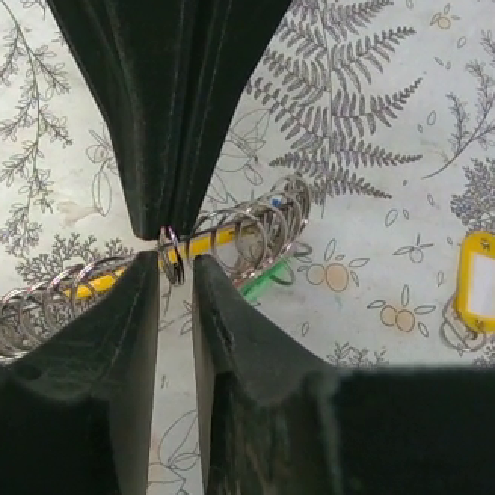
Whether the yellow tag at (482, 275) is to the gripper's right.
yes
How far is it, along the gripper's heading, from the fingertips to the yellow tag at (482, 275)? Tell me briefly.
6.5 cm ahead.
